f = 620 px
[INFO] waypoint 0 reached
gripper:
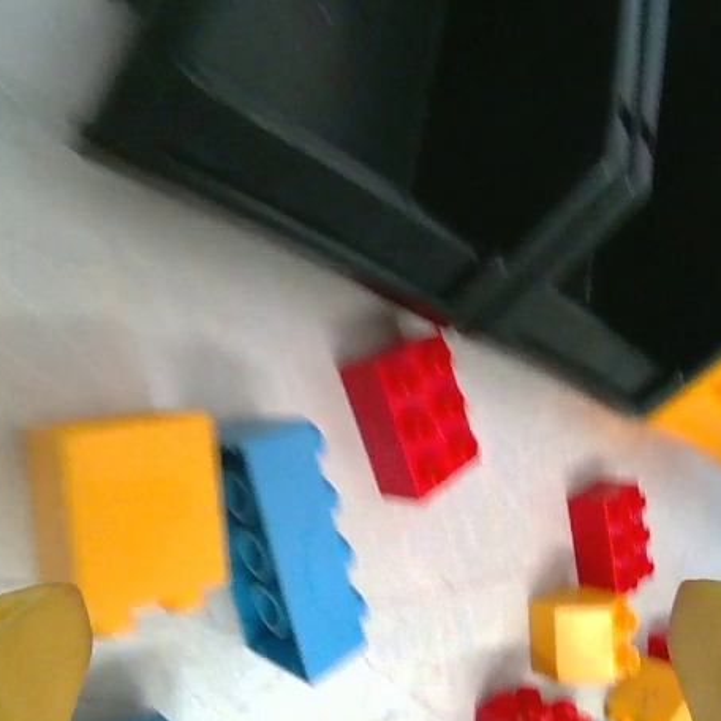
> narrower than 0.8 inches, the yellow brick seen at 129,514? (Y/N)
N
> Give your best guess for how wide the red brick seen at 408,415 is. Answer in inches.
about 1.4 inches
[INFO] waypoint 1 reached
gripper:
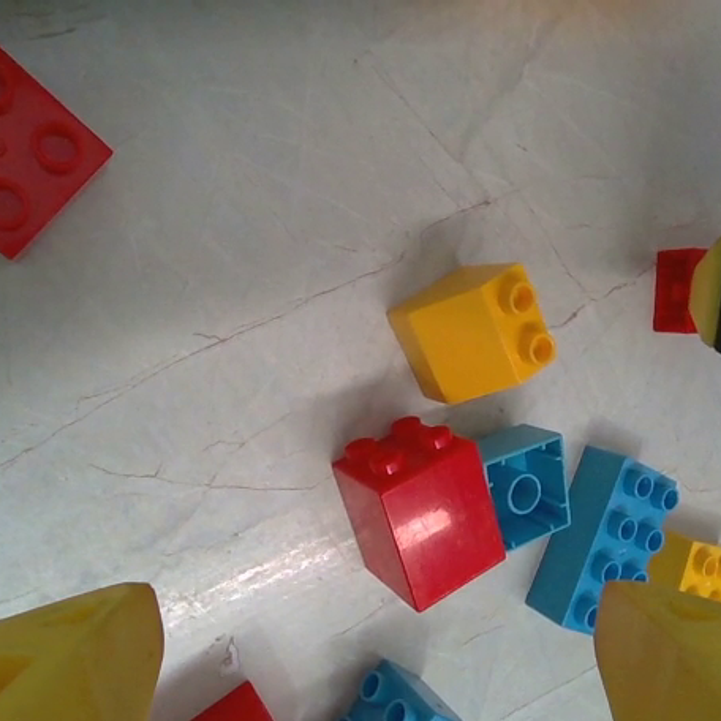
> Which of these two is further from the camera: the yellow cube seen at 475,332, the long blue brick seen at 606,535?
the long blue brick
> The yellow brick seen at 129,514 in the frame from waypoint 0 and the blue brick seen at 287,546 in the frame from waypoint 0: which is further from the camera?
the blue brick
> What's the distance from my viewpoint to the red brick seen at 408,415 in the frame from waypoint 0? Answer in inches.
about 7.6 inches
